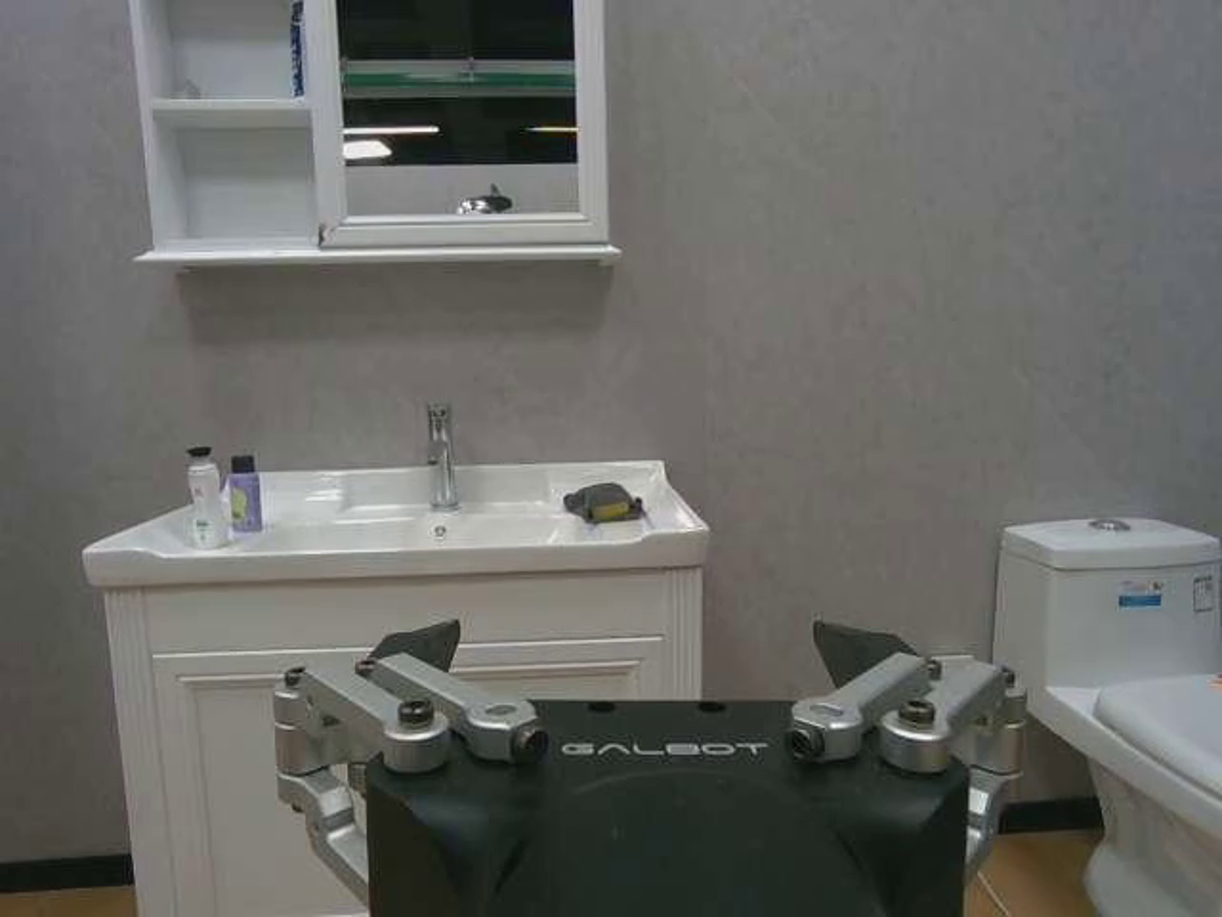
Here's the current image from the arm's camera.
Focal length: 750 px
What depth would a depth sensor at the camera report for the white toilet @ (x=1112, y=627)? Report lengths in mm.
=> 1235
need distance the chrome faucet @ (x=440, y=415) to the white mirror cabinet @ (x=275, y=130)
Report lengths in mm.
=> 535
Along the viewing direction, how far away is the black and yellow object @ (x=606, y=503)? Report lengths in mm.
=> 1134
